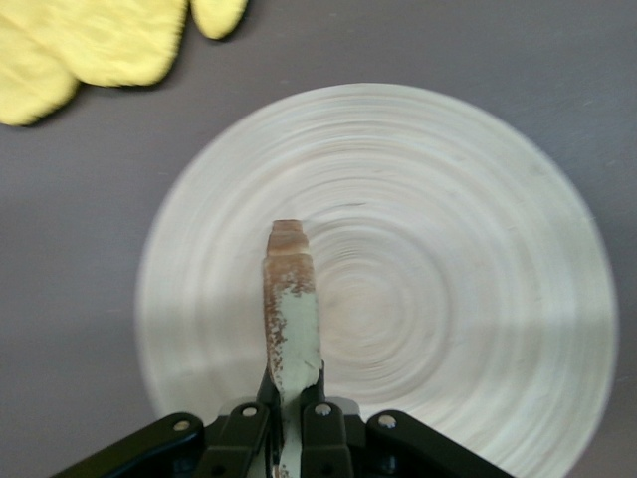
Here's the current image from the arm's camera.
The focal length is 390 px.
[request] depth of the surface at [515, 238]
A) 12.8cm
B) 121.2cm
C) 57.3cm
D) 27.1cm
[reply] D
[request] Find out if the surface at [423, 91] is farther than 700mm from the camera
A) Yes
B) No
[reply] B
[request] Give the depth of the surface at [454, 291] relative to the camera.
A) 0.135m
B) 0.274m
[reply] B
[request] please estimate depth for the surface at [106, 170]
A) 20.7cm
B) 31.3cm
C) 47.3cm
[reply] B
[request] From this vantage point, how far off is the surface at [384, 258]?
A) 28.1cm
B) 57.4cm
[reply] A
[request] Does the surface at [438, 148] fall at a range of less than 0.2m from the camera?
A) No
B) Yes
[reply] A
